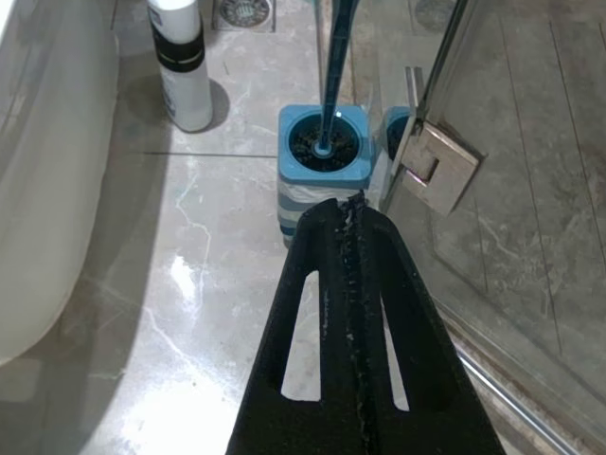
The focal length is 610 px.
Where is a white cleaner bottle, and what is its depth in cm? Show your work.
Pixel: (173, 11)
Edges: (154, 39), (201, 31)
Size in pixels = √((201 − 154)² + (39 − 31)²) = 48 px
Actual size ≈ 5.5 cm
Distance from the camera = focal length × actual size / size in pixels = 610 × 5.5 / 48 = 69.9 cm
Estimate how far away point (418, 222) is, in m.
0.57
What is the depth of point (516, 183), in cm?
44.8
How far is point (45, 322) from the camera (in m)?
0.72
